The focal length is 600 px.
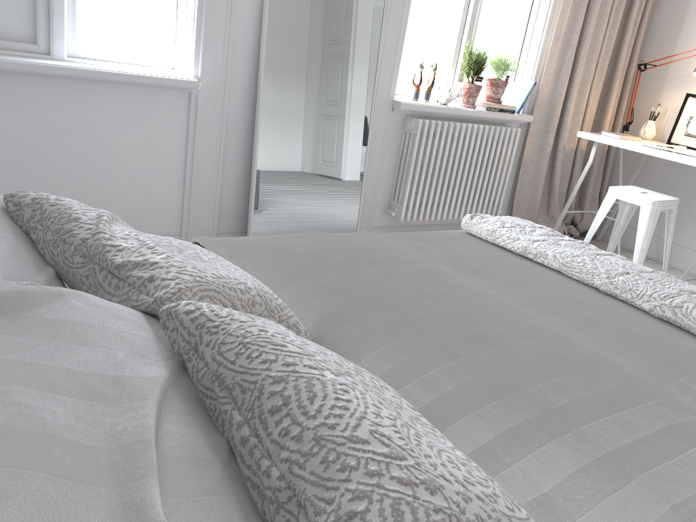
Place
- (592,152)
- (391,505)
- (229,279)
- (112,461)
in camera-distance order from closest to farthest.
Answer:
(391,505) < (112,461) < (229,279) < (592,152)

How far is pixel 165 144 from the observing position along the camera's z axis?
279 centimetres

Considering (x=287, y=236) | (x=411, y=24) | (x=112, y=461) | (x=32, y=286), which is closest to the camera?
(x=112, y=461)

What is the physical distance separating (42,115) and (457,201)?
2.33 meters

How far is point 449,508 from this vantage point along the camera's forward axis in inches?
19.8

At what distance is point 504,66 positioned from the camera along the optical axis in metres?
3.69

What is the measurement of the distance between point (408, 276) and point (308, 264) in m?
0.23

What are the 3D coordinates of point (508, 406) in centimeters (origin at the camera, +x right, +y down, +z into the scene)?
(24, 22, 90)

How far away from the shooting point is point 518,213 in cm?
418

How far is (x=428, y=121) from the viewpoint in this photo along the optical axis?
3388 millimetres

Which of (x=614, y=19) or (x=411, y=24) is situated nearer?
(x=411, y=24)

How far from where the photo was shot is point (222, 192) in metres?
3.03

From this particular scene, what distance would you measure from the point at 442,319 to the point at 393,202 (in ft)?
8.21

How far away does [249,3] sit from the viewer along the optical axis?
9.05ft

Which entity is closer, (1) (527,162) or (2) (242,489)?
(2) (242,489)

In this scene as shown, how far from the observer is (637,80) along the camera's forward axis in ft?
13.8

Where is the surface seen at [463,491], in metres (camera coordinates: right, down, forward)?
(0.10, 0.21, 0.54)

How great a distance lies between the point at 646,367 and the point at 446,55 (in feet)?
9.10

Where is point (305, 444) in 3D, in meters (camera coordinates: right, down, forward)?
(-0.04, 0.17, 0.55)

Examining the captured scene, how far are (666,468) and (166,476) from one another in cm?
66

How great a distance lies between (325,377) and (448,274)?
33.1 inches

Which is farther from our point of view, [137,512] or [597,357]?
[597,357]

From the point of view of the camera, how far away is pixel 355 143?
323cm
